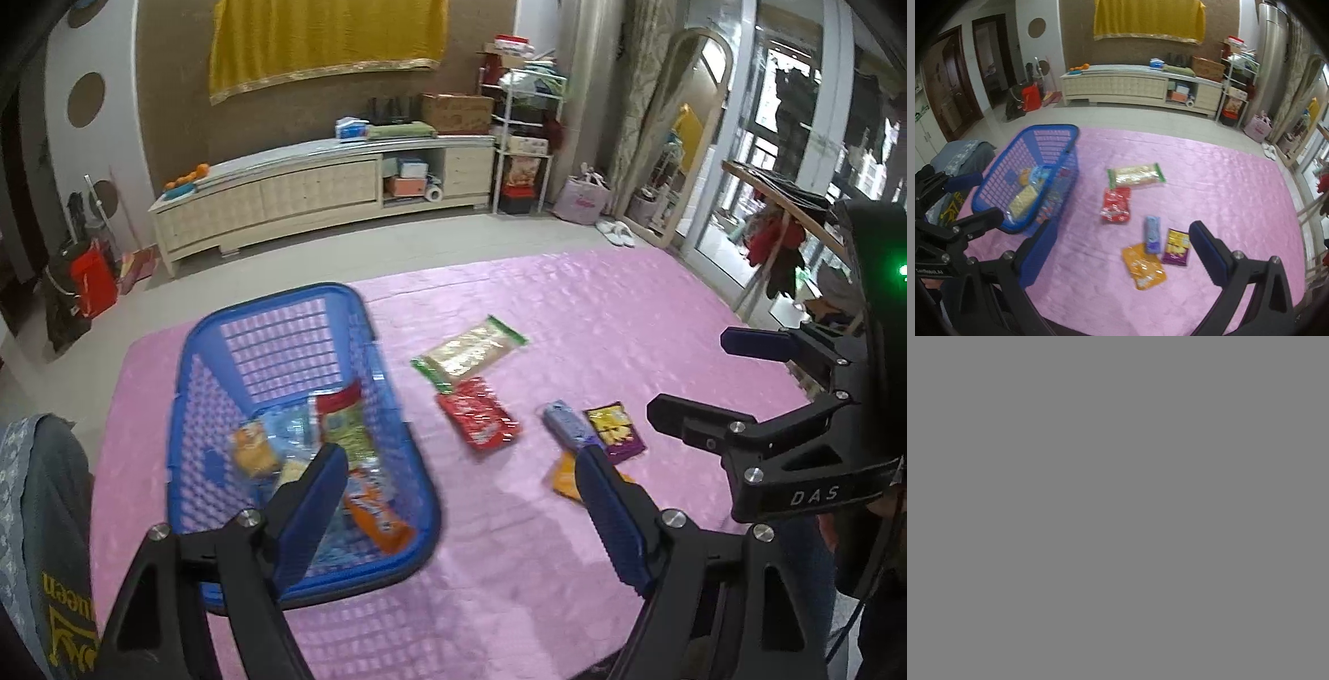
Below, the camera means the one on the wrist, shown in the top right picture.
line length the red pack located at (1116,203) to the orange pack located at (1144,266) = 0.14 metres
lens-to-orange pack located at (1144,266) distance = 0.25 metres
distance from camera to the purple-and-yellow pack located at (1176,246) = 0.27 metres
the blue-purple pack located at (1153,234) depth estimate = 0.28 metres
